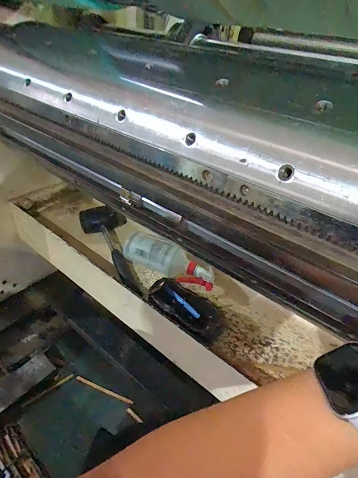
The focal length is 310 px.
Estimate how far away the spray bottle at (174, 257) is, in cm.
66.4
